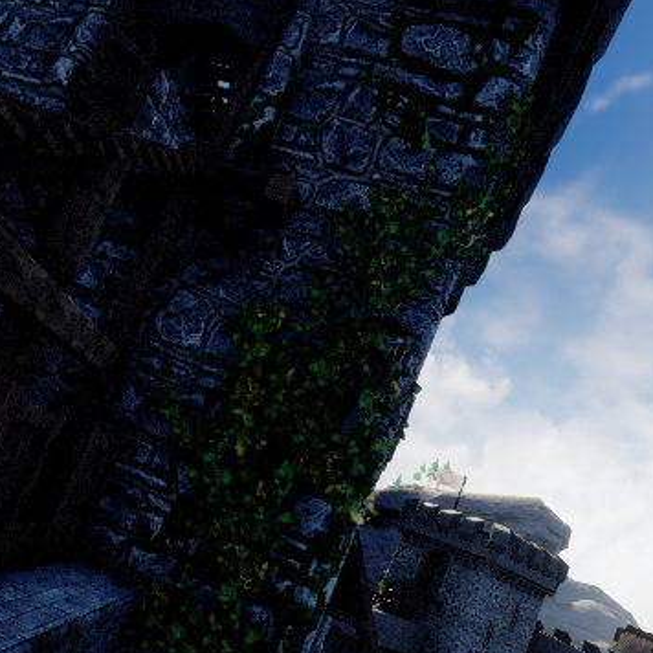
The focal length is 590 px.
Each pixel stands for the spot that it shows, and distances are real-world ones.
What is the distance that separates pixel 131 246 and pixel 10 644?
5.82m

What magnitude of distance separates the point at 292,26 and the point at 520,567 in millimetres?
51944

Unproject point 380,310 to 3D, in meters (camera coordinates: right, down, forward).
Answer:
(0.65, -0.15, 7.76)

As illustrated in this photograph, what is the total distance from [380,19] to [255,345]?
17.4ft

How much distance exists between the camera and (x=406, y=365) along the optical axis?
7.65m

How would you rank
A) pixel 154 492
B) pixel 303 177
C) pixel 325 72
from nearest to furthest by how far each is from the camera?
pixel 154 492 → pixel 303 177 → pixel 325 72

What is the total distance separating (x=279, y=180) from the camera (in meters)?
7.73

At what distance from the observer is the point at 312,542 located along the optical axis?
269 inches

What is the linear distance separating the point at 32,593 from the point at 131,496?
2.27 meters

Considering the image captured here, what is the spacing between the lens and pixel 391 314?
307 inches

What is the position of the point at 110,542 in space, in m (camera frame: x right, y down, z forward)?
(-2.75, 2.75, 6.91)

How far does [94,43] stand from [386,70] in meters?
4.55

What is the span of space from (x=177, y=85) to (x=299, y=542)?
40.8 ft

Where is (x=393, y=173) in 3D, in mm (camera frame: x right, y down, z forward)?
(845, -2008, 8512)

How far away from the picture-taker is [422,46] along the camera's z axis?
30.1 ft

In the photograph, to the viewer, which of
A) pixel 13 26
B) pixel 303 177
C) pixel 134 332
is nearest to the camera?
pixel 134 332

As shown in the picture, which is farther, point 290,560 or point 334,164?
point 334,164

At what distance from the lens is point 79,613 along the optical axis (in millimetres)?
4905

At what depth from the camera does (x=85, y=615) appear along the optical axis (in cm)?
495

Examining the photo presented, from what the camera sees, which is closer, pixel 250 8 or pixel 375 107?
pixel 375 107

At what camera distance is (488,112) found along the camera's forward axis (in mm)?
8748

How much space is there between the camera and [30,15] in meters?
9.95

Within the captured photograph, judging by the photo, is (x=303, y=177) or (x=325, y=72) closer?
(x=303, y=177)
